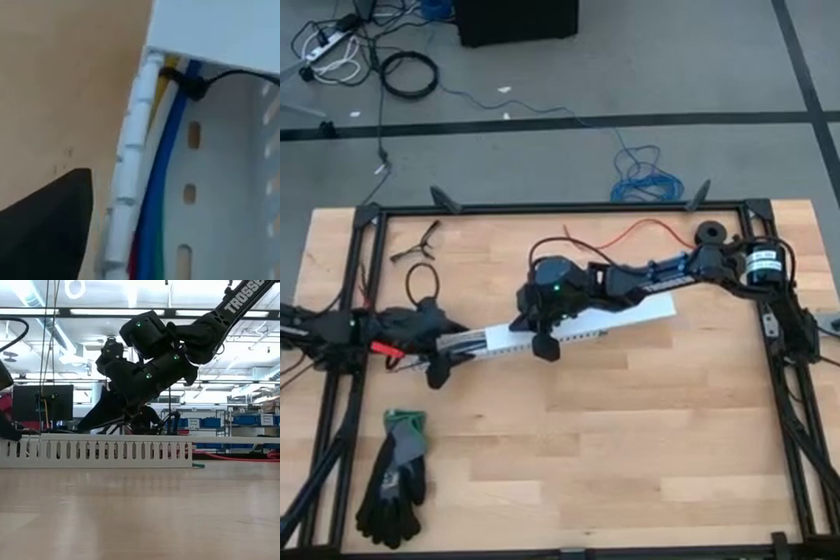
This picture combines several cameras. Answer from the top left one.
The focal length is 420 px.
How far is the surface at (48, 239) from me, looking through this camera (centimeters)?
~8.0 cm
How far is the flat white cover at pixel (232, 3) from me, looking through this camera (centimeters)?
~12.8 cm
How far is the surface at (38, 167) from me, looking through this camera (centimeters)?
~15.0 cm
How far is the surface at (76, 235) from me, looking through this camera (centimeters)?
~9.6 cm
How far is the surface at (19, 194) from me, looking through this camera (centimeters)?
~14.4 cm
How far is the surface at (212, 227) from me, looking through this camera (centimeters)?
~14.4 cm
